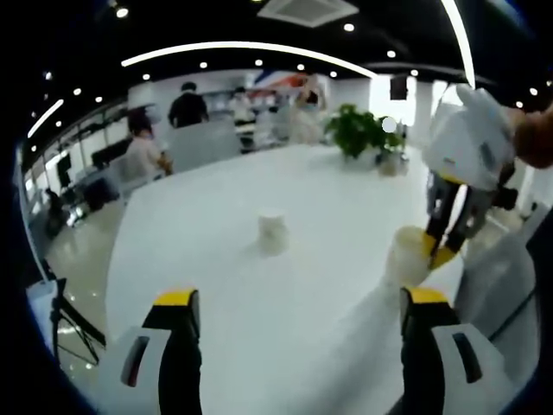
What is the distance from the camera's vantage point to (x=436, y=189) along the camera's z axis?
155 millimetres

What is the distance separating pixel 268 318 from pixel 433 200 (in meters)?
0.272

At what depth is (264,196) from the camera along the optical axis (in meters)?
0.585

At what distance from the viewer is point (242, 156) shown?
110.2 centimetres

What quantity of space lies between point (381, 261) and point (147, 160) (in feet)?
7.108

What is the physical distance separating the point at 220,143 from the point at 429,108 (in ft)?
18.148

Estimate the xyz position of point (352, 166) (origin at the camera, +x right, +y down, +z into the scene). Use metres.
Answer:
(0.288, -0.230, 0.861)

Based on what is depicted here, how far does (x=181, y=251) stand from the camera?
0.363 meters

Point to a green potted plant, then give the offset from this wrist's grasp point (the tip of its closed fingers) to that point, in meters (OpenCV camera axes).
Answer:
[353,131], offset (0.254, -0.396, 0.579)

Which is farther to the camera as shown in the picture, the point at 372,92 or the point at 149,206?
the point at 372,92

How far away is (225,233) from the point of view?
42.1 cm

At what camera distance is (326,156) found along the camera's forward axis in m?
1.016

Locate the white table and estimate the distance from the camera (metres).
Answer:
[215, 216], 0.491 metres

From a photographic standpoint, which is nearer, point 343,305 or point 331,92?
point 343,305

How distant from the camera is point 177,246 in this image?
37.4 centimetres

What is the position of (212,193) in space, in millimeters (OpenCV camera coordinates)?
(-300, -72, 627)

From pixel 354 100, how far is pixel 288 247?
21.866ft

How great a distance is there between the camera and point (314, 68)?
16.051 ft

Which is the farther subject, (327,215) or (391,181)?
(391,181)
